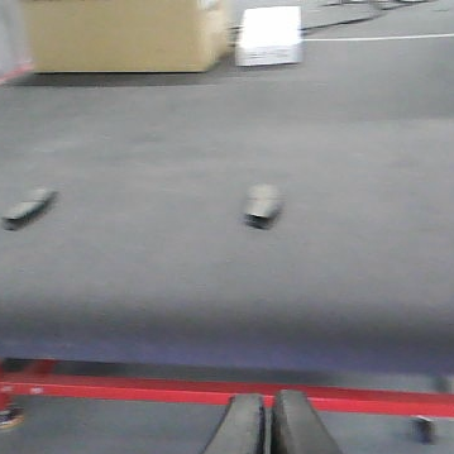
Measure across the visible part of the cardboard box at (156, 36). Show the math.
Actual size ≈ 49.1 cm
Opposite edges: (28, 36), (229, 36)
Apparent size = 229 - 28 = 201 px
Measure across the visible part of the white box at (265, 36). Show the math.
Actual size ≈ 16.1 cm
Opposite edges: (239, 36), (301, 36)
Apparent size = 301 - 239 = 62 px
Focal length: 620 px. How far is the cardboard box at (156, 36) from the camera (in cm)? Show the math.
Distance from the camera = focal length * actual size / apparent size = 620 * 49.1 / 201 = 151.5 cm
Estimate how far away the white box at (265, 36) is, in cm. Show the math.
Distance from the camera = focal length * actual size / apparent size = 620 * 16.1 / 62 = 161.0 cm
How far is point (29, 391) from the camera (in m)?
1.50
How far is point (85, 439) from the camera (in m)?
1.53
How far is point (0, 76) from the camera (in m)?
1.64
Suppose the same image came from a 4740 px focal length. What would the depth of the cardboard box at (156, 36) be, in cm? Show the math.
Distance from the camera = focal length * actual size / apparent size = 4740 * 49.1 / 201 = 1157.9 cm
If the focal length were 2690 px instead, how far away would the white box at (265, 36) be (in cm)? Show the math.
Distance from the camera = focal length * actual size / apparent size = 2690 * 16.1 / 62 = 698.5 cm
